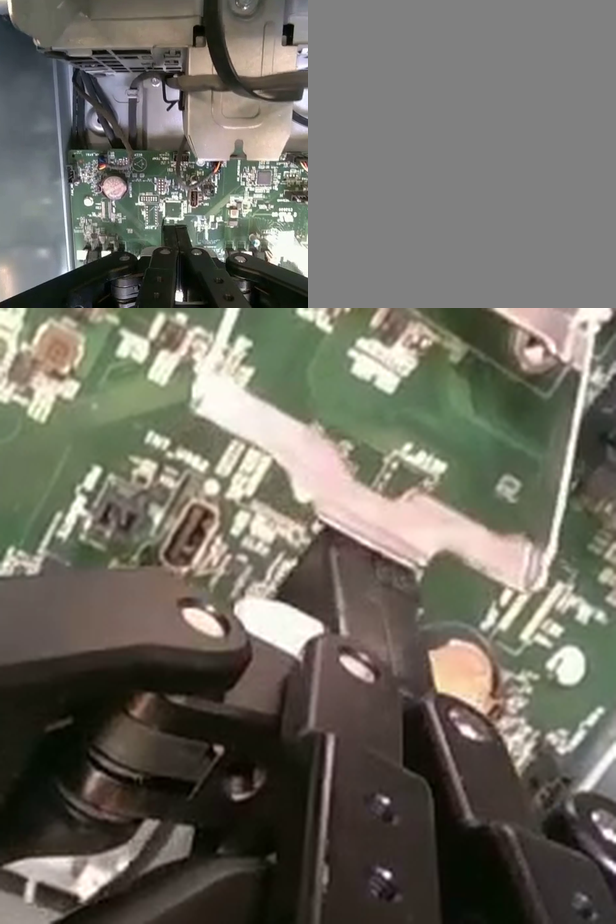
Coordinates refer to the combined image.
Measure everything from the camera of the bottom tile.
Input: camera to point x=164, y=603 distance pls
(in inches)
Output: 4.3 inches
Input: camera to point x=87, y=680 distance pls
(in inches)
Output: 3.8 inches
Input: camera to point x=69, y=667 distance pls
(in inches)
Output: 3.7 inches
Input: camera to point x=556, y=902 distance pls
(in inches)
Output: 3.6 inches
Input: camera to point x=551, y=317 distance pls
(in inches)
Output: 7.6 inches
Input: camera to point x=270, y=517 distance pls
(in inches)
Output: 8.0 inches
